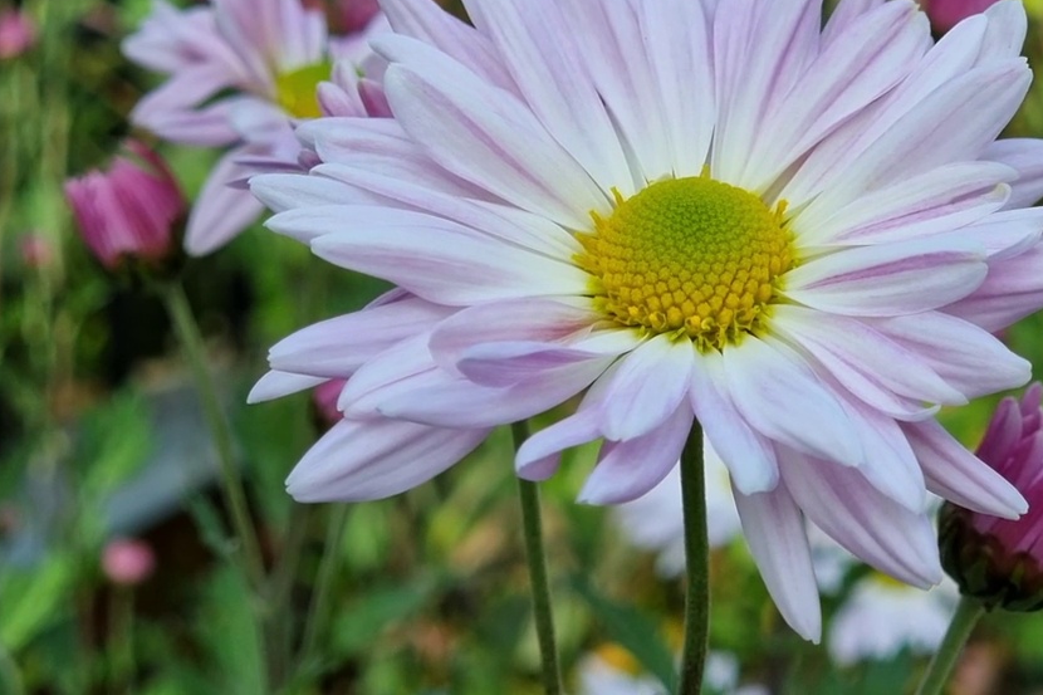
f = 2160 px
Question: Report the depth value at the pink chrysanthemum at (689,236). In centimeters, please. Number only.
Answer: 16.5

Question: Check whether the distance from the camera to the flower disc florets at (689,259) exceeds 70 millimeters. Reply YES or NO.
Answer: YES.

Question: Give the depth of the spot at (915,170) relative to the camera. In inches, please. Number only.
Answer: 6.2

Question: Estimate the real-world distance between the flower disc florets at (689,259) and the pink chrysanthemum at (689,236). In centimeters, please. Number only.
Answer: 0.3

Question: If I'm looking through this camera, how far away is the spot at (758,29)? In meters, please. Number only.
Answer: 0.163

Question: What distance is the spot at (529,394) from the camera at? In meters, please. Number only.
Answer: 0.145

